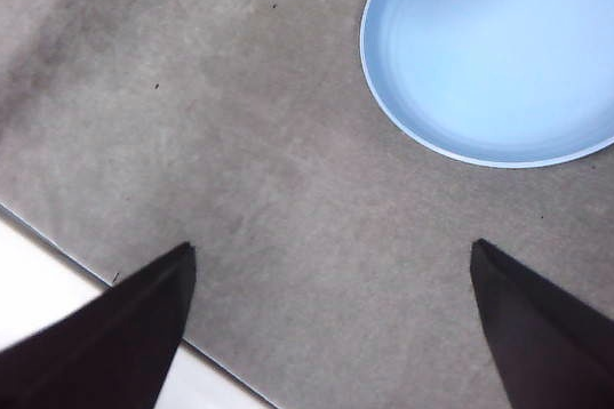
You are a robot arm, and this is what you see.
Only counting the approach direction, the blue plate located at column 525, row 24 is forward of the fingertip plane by 9.7 inches.
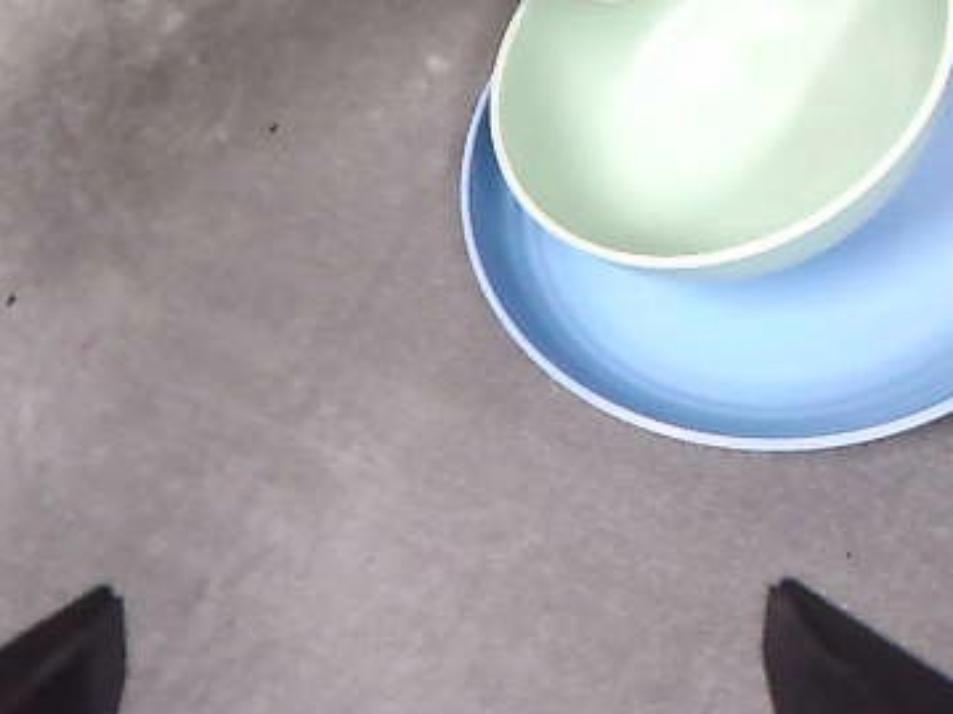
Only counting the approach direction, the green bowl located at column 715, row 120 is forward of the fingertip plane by 11.4 inches.
